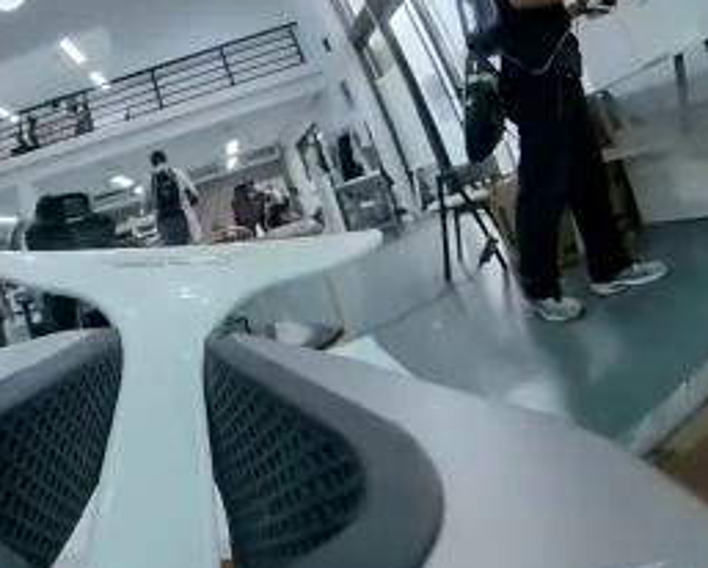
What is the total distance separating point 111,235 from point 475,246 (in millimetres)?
2544

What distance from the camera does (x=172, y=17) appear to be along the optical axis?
17.843 feet

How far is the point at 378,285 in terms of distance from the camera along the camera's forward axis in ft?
11.104

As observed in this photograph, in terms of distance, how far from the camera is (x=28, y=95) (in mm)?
5018

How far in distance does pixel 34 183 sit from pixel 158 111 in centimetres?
241.7

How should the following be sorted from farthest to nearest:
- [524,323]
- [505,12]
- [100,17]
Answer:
[100,17], [524,323], [505,12]

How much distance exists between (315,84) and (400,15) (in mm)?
2424

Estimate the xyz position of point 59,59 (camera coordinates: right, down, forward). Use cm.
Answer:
(-473.4, -352.0, 492.3)

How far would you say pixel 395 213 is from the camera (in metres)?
5.315

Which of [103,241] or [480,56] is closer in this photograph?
[480,56]

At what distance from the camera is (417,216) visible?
18.806ft

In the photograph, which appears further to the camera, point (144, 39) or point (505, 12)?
point (144, 39)

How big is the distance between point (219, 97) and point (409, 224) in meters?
3.369

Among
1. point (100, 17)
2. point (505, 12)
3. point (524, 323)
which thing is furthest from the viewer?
point (100, 17)

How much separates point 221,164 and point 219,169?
0.368 ft

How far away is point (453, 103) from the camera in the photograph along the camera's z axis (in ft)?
13.605

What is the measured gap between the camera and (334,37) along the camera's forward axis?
5316mm

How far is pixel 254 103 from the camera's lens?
5.942m

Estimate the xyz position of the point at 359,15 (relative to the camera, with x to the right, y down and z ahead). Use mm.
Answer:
(307, -3301, 4733)

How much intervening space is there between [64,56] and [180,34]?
2132 mm

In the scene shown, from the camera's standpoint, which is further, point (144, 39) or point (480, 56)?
point (144, 39)

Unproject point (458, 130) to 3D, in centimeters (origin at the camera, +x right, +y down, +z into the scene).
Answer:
(114.7, -148.0, 434.7)

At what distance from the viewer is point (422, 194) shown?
573.5 cm
